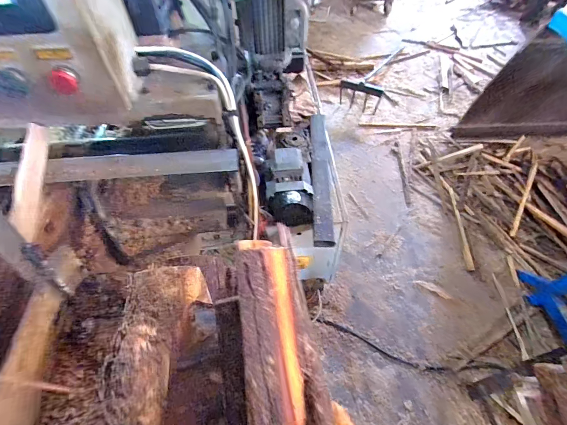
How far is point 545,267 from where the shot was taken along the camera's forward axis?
4.910 ft

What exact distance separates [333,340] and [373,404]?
0.857 ft

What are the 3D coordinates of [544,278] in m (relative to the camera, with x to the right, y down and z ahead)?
(1.219, 0.309, 1.436)

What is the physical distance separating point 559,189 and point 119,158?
2253 millimetres

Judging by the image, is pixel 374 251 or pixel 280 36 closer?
pixel 280 36

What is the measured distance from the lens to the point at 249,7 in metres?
0.832

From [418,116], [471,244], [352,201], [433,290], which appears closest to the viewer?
[433,290]

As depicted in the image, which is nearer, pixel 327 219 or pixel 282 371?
pixel 282 371

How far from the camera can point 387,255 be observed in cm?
154.7

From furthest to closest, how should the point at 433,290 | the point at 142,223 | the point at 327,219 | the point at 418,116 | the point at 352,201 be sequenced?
1. the point at 418,116
2. the point at 352,201
3. the point at 433,290
4. the point at 327,219
5. the point at 142,223

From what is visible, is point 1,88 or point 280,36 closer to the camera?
point 1,88

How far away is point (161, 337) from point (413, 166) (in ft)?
6.513

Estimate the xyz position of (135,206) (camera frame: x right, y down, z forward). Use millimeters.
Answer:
(-327, -12, 676)

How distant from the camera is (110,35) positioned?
1.422 feet

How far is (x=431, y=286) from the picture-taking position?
1.447 metres

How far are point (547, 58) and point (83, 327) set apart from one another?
2374mm

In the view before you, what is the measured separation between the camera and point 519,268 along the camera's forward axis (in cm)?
151.1

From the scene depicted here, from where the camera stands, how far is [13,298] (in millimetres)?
479

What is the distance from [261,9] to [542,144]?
2416mm

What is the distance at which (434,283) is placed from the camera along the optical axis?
4.801 feet

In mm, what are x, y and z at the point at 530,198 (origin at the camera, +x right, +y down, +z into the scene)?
(1408, -78, 1752)

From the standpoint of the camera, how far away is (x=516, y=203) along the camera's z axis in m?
1.757

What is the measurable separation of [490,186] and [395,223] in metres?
0.714
